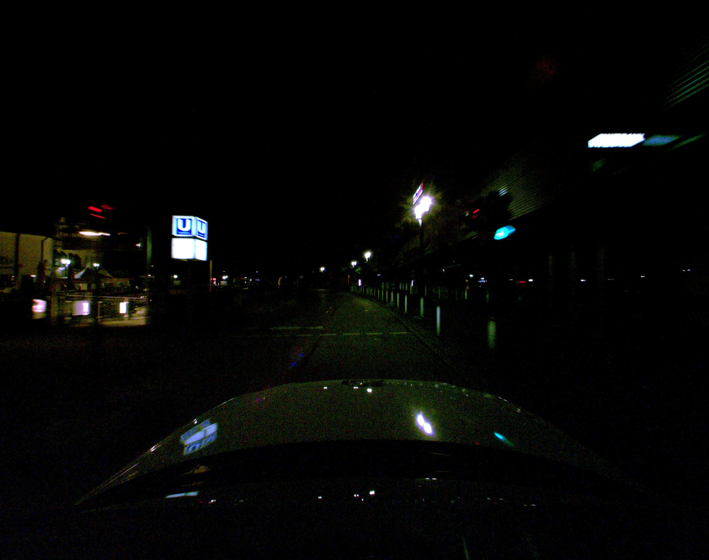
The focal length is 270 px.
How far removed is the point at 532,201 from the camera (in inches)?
270

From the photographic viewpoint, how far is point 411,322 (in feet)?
31.4

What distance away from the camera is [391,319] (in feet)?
34.6

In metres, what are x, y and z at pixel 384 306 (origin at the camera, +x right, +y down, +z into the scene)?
(1.44, 1.63, 15.43)

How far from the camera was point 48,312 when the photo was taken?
9.20 meters

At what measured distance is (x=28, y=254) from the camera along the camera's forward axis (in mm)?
28588

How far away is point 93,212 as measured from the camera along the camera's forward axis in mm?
4689

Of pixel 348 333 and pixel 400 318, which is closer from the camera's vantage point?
pixel 348 333

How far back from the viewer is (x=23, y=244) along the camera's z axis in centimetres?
2832

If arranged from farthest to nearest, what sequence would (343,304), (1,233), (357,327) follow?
(1,233) > (343,304) > (357,327)

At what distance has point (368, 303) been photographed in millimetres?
19205

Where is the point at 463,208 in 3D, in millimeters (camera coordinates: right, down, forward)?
(1998, -1335, 5106)

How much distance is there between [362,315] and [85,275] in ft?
129

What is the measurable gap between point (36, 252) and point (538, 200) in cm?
4575

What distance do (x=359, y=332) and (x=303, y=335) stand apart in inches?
66.2

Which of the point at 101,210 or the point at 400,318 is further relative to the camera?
the point at 400,318

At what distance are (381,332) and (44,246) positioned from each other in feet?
140

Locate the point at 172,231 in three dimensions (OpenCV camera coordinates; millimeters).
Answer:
(-6309, -1555, 8963)

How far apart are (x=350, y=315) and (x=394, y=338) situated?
211 inches

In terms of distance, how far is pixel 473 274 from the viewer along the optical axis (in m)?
13.6

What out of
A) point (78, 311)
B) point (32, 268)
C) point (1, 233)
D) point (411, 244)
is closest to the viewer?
point (78, 311)

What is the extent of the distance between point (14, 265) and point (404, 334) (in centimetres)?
4248
